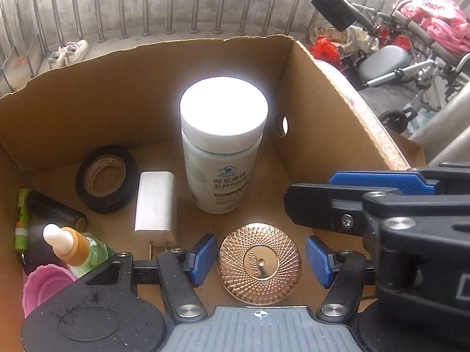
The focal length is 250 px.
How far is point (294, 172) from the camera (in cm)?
24.3
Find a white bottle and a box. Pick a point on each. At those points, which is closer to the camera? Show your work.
White bottle: pixel (224, 112), depth ≈ 13.5 cm
Box: pixel (120, 97), depth ≈ 17.6 cm
Comparison: 13.5 < 17.6
Answer: white bottle
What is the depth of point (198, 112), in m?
0.13
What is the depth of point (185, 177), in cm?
22.4
